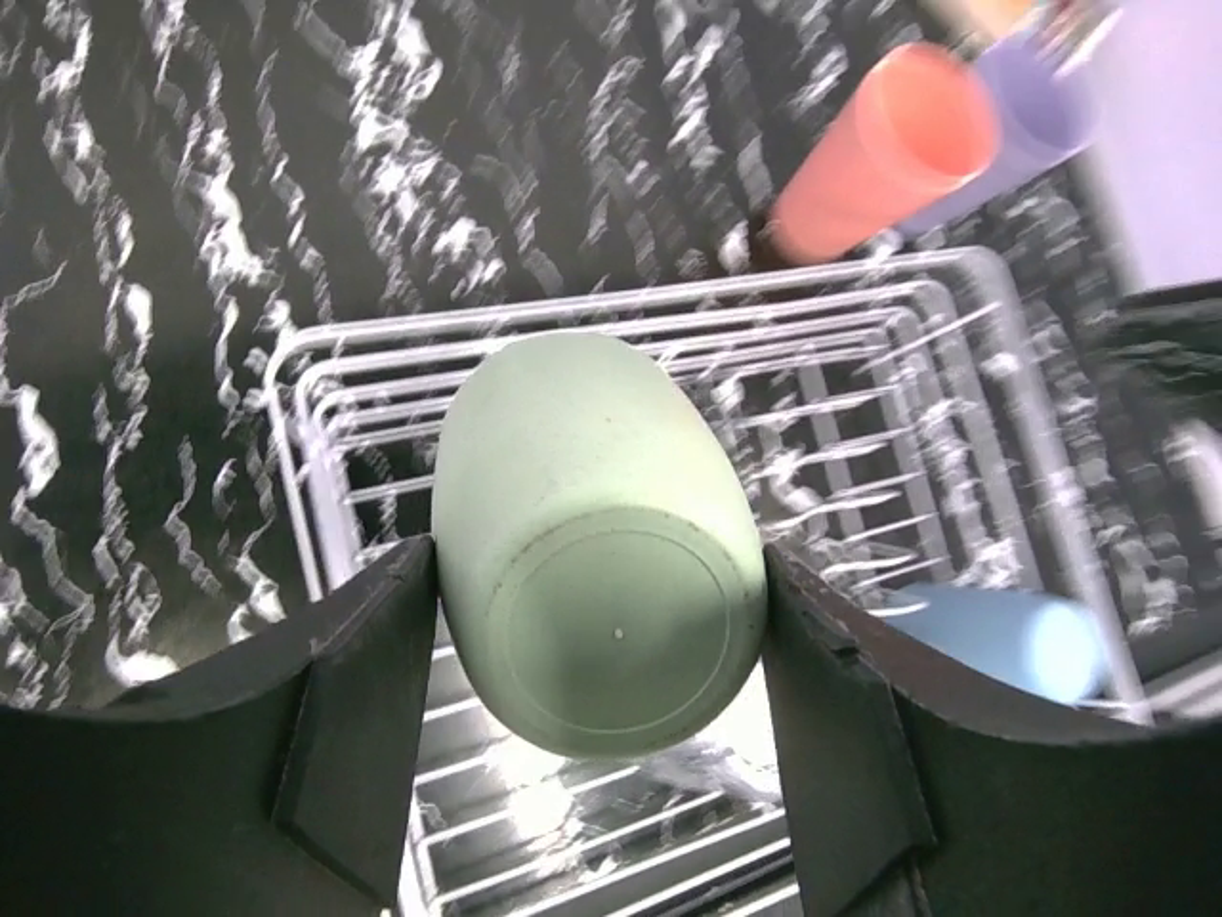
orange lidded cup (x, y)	no orange lidded cup visible
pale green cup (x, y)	(592, 545)
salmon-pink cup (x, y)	(888, 155)
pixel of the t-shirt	not in this picture
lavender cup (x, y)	(1041, 98)
